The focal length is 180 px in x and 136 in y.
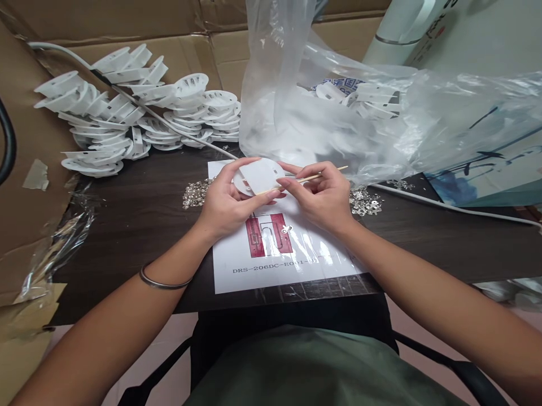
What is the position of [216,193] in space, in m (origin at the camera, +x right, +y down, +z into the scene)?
(-0.066, -0.015, 0.209)

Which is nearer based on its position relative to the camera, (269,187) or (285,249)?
(269,187)

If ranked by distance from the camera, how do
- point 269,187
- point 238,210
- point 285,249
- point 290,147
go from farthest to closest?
point 290,147, point 285,249, point 269,187, point 238,210

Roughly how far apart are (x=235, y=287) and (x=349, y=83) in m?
0.512

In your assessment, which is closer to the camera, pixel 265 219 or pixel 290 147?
pixel 265 219

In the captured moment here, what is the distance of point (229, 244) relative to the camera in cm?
26.0

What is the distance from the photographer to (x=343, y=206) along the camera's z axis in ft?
0.720

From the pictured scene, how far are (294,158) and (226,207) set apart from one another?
0.204 m

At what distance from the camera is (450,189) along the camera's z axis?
29.8 centimetres

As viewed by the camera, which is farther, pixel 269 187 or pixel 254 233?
pixel 254 233

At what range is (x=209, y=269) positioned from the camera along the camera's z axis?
0.242 m

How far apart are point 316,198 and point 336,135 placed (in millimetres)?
217

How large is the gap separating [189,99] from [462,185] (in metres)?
0.458

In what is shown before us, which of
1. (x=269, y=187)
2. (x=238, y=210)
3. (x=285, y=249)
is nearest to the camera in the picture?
(x=238, y=210)

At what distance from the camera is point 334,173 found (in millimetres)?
212

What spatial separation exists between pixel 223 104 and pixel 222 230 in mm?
300

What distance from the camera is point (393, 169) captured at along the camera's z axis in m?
0.264

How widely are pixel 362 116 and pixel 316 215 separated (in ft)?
0.938

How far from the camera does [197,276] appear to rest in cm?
23.8

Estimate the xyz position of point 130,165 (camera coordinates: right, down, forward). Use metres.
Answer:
(-0.283, -0.100, 0.342)

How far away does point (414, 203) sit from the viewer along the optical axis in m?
0.310

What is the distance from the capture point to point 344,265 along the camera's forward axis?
0.250 metres

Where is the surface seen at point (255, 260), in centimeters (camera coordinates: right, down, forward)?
(-2.2, 10.7, 25.0)
